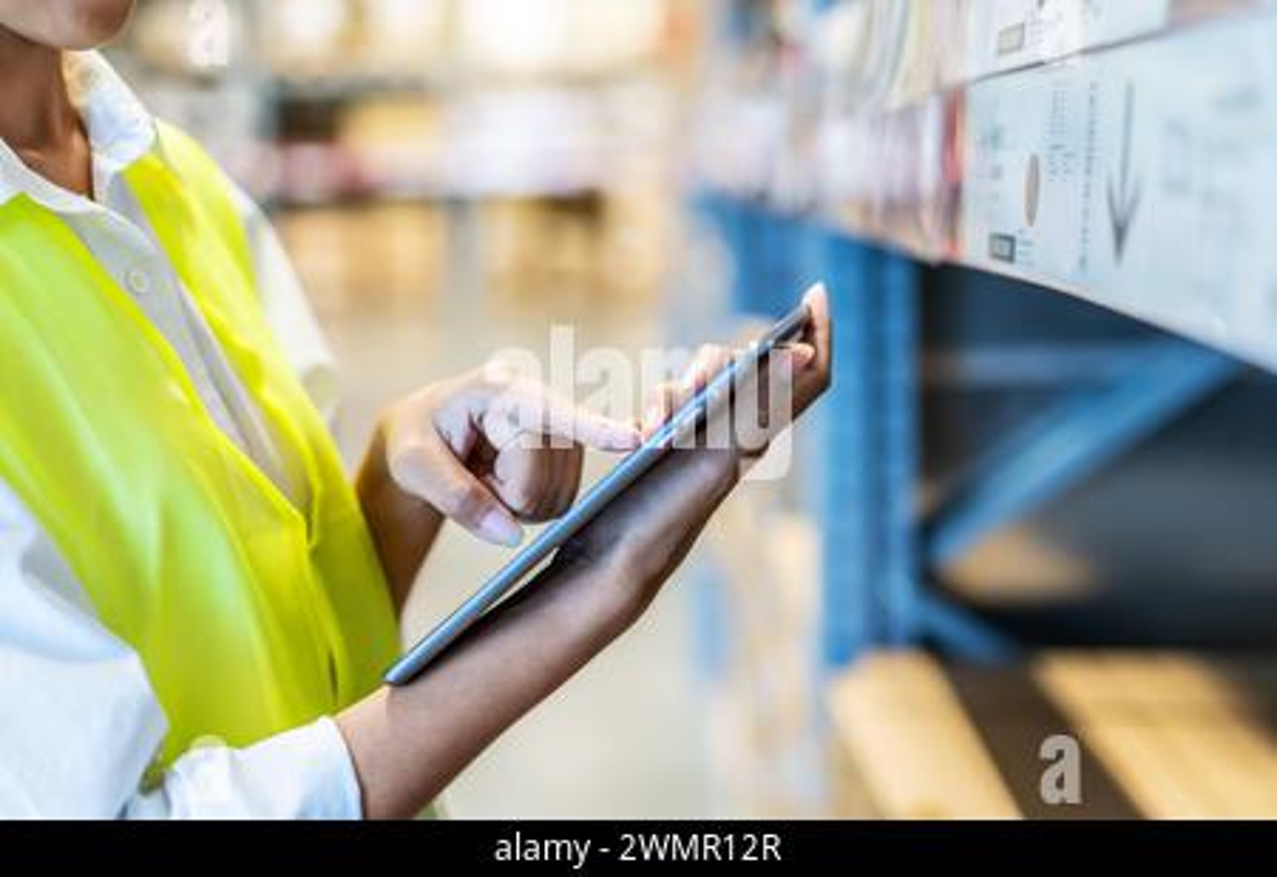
Give me the depth of pixel (248, 591). Report lengths in m. Digits only. 1.29
Give me the depth of pixel (183, 424). Report lengths in m. Digits only. 1.28
Camera distance of the tablet? Report lengths in m. Digits only. 1.14
Quick one: depth of pixel (523, 671)? Report lengths in m. Digits only. 1.20
